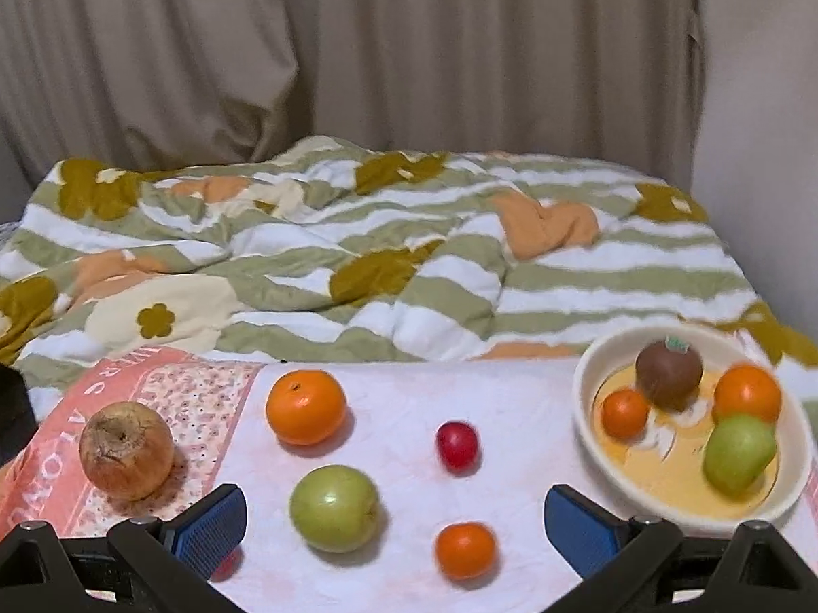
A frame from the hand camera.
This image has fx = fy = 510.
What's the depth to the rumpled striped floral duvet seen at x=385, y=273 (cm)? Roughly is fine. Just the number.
80
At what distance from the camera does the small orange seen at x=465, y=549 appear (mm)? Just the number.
268
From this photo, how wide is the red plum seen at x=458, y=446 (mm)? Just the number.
30
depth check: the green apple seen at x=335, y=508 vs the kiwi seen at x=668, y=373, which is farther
kiwi
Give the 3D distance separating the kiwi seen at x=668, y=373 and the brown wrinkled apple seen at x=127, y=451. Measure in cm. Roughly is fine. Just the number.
39
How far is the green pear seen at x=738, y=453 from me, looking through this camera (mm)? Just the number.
272
